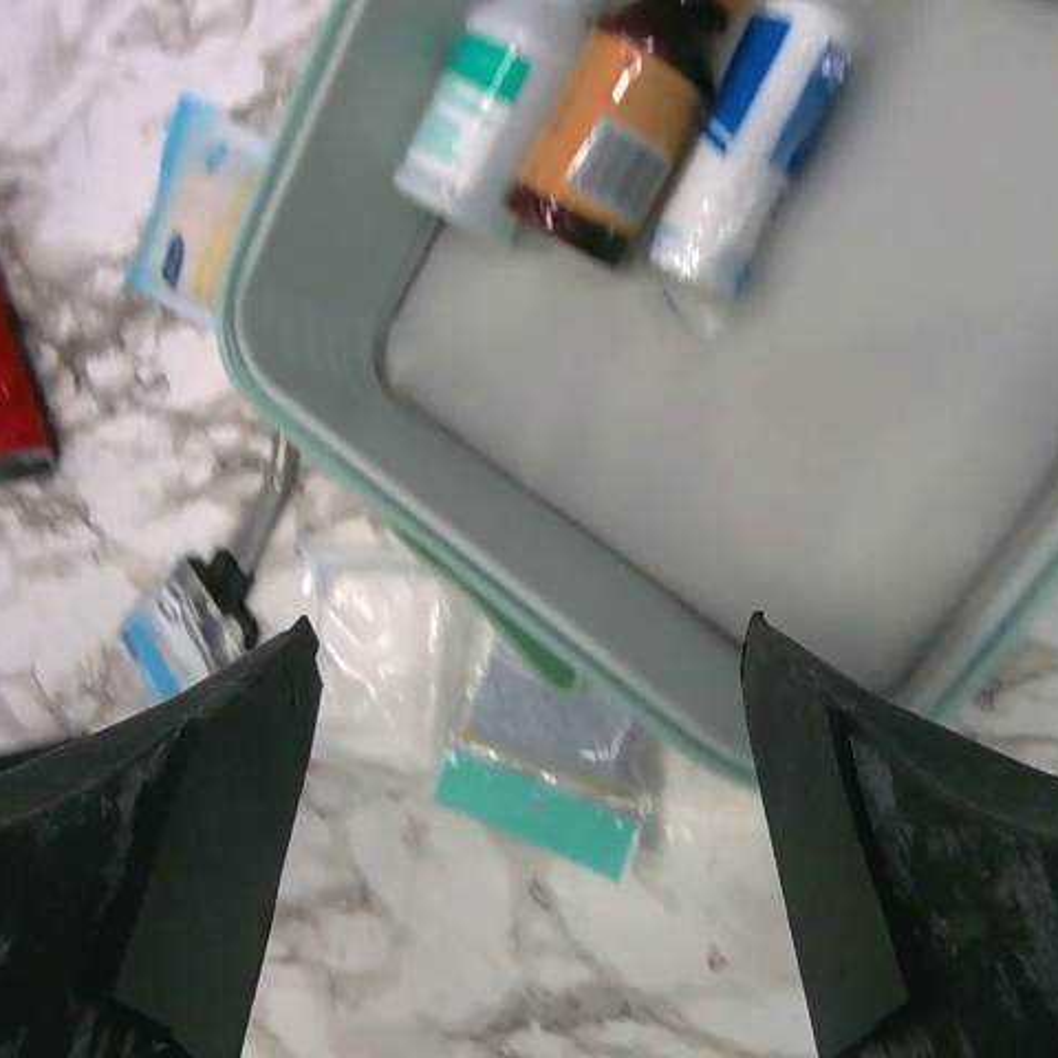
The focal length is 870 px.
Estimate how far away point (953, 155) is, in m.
0.250
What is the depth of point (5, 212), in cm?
49.4
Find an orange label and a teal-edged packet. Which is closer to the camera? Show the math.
Orange label: pixel (624, 126), depth ≈ 25.7 cm
Teal-edged packet: pixel (545, 765), depth ≈ 30.8 cm
Compare the depths: 25.7 < 30.8
Answer: orange label
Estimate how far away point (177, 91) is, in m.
0.423
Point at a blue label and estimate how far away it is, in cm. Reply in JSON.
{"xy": [805, 126], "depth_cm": 25.2}
